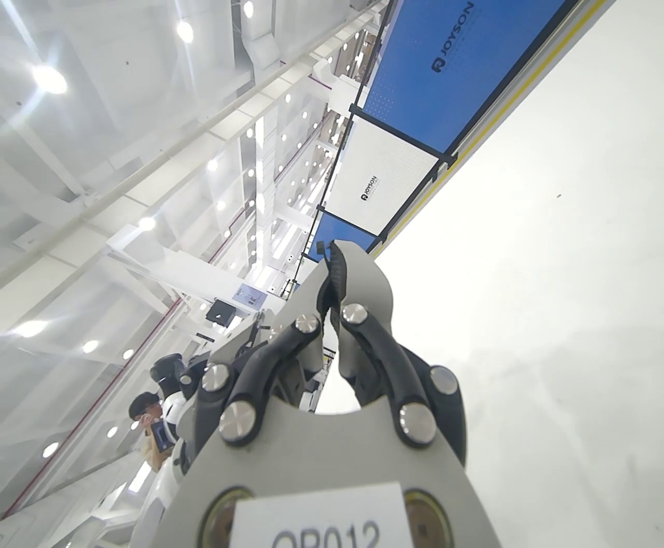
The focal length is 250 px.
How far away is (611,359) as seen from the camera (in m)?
0.120

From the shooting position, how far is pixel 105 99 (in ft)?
14.773

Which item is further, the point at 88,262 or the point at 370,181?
the point at 88,262

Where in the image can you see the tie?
[321, 246]

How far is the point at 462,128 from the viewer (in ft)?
6.683

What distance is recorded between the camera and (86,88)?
4.194 m

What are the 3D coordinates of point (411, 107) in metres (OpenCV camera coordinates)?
(0.659, -1.357, 2.034)

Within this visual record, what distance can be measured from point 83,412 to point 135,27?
28.043ft

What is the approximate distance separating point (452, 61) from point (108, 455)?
33.602 feet

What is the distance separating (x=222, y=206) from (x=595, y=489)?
7.968 m

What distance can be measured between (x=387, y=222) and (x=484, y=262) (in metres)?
2.961

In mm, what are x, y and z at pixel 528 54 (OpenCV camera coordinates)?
(1303, -1414, 1582)

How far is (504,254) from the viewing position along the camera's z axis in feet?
0.732

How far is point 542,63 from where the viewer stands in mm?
1469

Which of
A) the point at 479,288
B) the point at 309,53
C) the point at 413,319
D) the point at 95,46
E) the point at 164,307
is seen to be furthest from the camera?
the point at 309,53

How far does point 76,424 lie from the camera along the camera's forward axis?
5.429 m

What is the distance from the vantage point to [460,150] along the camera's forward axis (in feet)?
6.940

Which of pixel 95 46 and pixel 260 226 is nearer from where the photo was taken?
pixel 95 46
